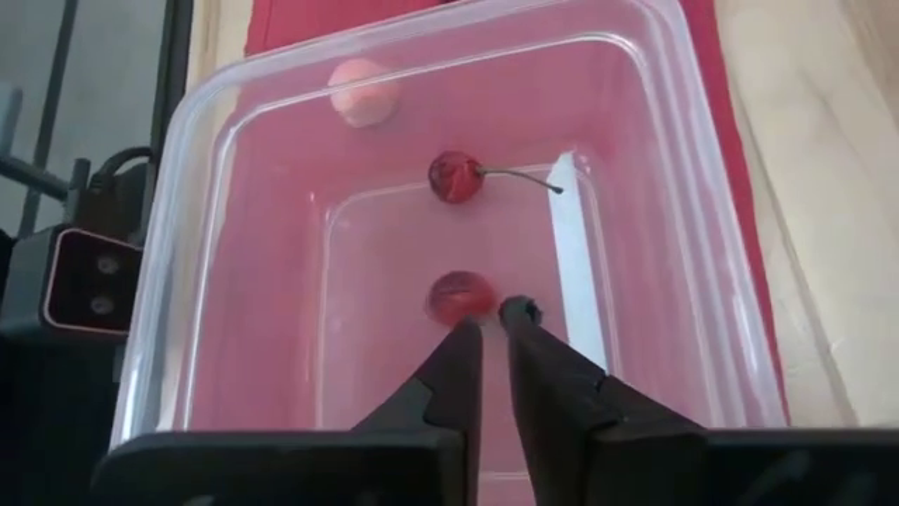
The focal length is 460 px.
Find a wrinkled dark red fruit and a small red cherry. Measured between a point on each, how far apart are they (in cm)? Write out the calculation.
Wrinkled dark red fruit: at (460, 294), depth ~ 17.4 cm
Small red cherry: at (457, 173), depth ~ 18.4 cm
Offset across the image ~ 4.8 cm
Depth offset = 18.4 - 17.4 = 1.0 cm
Distance = sqrt(offset across the image**2 + depth offset**2) = sqrt(4.8**2 + 1.0**2) = 4.9 cm
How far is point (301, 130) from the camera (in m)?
0.182
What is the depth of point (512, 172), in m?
0.191
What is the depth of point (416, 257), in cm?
19.5
